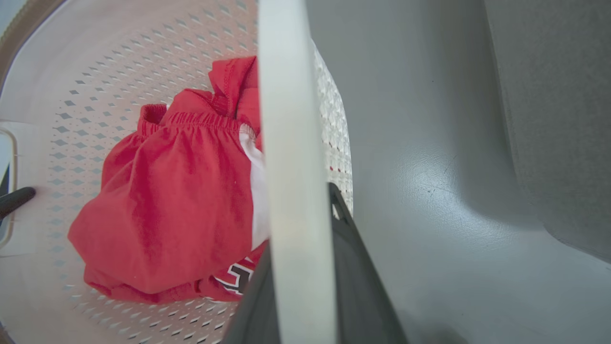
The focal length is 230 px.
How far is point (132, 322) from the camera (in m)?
0.166
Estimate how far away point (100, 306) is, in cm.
17.1
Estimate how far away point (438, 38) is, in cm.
17.4
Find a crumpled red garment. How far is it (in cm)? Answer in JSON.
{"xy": [176, 205], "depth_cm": 13.6}
